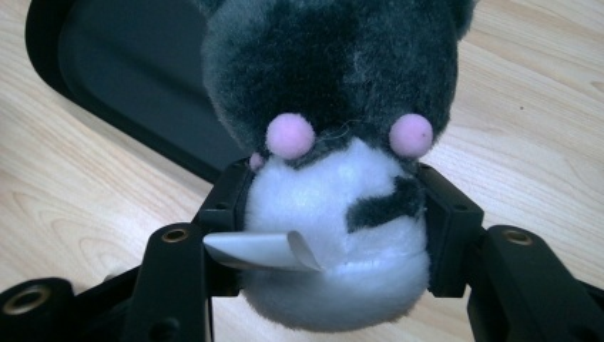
Operator: For this image, determine the depth of the spot at (218, 91). Answer in cm. A rough figure will do. Reply in plain English.
Robot: The spot at (218, 91) sits about 7 cm away.
Operator: Which of the spot at (344, 61) and the spot at (171, 109) is at the greater distance from the camera? Reply in plain English.
Robot: The spot at (171, 109), I'd say.
Operator: What is the distance between the camera and the spot at (480, 60), in cm? A rough figure will do. Reply in plain English.
Robot: About 23 cm from the camera.
Operator: What is the true 3D distance from the spot at (70, 36) to the spot at (218, 91), in cm? A rough figure will do. Reply in plain English.
Robot: Roughly 29 cm.
